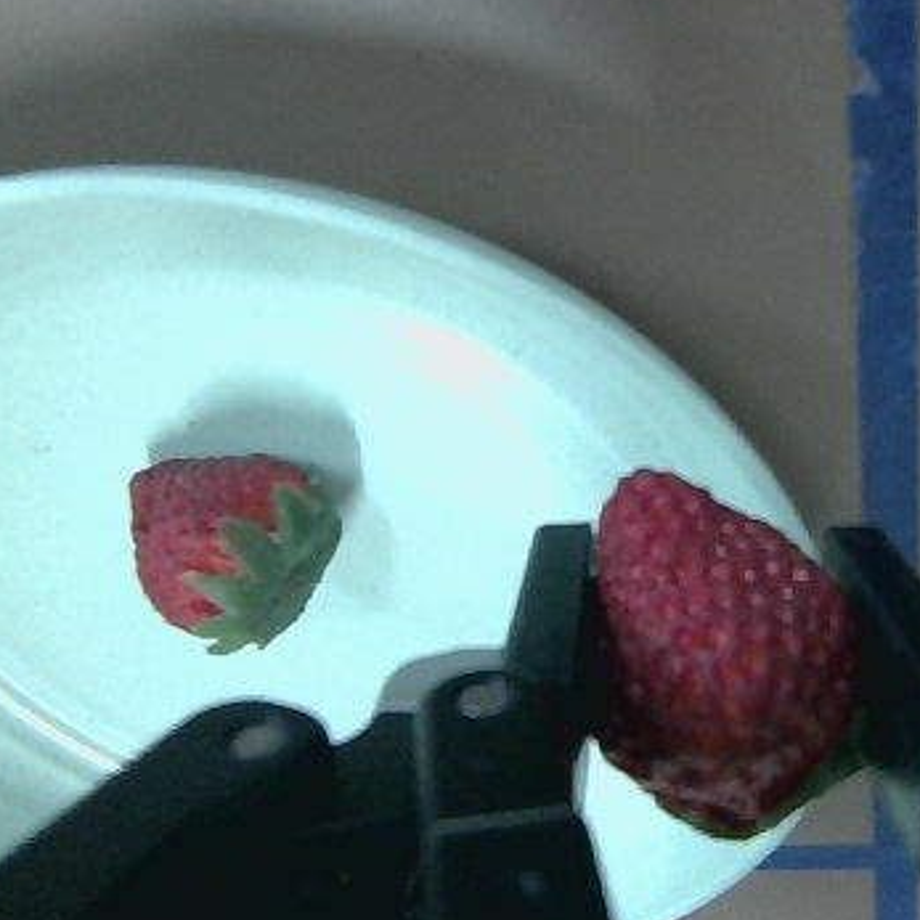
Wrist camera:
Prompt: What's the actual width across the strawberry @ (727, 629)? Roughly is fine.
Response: About 3 centimeters, judging by the image.

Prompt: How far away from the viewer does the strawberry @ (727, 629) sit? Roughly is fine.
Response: Looks like 13 centimeters.

